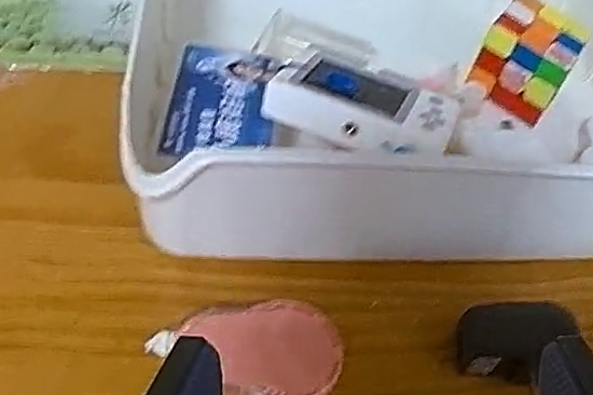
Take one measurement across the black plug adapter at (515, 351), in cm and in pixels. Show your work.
Physical size ≈ 3.8 cm
Edges: (515, 301), (515, 382)
Apparent size = 382 − 301 = 81 px
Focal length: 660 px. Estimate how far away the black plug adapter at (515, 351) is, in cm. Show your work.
Distance from the camera = focal length × physical size ÷ apparent size = 660 × 3.8 ÷ 81 = 31.0 cm
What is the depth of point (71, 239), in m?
0.29
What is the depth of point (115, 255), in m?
0.29
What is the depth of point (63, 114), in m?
0.33
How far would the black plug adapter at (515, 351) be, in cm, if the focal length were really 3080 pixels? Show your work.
Distance from the camera = focal length × physical size ÷ apparent size = 3080 × 3.8 ÷ 81 = 144.5 cm
